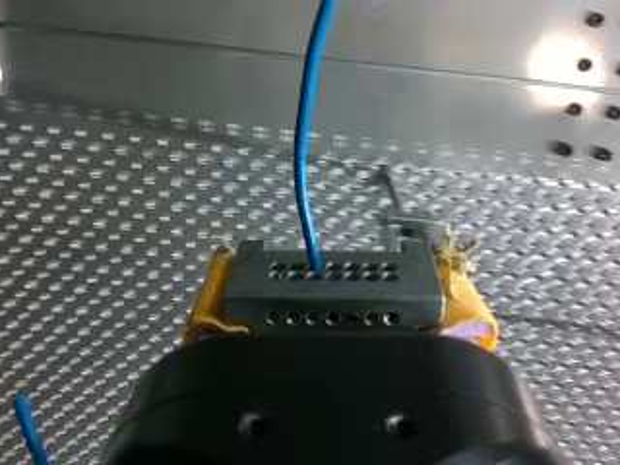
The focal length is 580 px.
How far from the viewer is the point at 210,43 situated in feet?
1.35

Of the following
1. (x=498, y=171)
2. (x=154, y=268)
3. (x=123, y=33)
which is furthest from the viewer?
(x=154, y=268)

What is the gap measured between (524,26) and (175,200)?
0.934ft

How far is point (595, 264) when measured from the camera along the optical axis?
463 mm

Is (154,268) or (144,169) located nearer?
(144,169)

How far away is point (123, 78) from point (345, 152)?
0.17 m

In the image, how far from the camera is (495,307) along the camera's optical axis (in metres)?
0.48

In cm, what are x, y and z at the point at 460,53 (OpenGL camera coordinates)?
(10.6, 12.6, -40.8)

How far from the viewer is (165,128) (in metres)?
0.43

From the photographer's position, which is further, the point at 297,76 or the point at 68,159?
the point at 68,159

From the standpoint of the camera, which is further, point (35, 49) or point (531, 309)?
point (531, 309)

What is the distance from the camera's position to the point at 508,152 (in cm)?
43.2

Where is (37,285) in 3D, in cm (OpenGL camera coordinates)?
(-22.4, -4.4, -48.8)

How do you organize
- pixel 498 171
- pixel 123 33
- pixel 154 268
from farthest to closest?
1. pixel 154 268
2. pixel 498 171
3. pixel 123 33

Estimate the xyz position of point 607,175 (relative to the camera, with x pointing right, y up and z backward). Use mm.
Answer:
(226, 44, -436)

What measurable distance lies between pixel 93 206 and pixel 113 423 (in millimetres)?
211

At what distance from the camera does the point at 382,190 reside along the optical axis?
1.467 feet

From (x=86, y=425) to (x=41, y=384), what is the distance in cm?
5.5

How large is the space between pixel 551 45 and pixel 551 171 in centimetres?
9.2

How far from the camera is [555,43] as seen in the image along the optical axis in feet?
1.32

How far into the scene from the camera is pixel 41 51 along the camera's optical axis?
418 mm

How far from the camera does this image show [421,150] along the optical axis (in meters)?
0.43

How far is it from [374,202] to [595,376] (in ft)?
0.84
